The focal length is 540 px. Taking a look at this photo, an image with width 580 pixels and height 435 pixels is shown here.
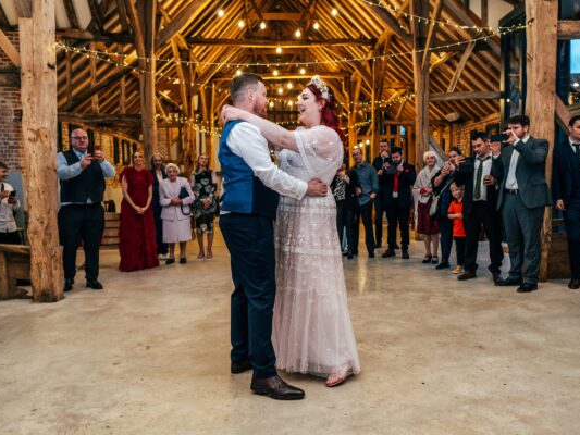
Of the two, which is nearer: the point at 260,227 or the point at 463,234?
the point at 260,227

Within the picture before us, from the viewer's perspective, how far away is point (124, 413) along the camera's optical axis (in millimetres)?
2225

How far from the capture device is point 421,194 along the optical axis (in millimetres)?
6416

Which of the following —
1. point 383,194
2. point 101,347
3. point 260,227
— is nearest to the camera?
point 260,227

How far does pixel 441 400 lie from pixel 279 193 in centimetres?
115

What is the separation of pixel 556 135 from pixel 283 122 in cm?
1831

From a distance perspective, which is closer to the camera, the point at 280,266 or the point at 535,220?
the point at 280,266

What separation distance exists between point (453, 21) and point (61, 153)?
828cm

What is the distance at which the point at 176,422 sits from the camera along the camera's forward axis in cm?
213

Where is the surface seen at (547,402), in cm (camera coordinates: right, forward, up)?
(109, 225, -78)

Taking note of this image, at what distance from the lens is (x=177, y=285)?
5.16 m

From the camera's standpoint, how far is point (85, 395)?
2.44 meters

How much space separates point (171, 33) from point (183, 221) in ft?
14.9

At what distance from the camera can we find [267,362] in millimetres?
2386

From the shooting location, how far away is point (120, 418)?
2.18m

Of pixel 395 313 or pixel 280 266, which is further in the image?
pixel 395 313

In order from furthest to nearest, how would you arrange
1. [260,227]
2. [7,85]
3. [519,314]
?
[7,85] → [519,314] → [260,227]

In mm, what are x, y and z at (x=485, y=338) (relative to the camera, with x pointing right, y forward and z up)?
(1175, 3212, -728)

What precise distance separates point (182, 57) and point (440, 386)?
13.2m

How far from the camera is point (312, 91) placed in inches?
98.2

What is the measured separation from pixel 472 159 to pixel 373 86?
9334 millimetres

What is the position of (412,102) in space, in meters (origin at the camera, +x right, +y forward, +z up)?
(4.17, 18.17, 3.89)

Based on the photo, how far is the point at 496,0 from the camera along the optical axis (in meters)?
9.36
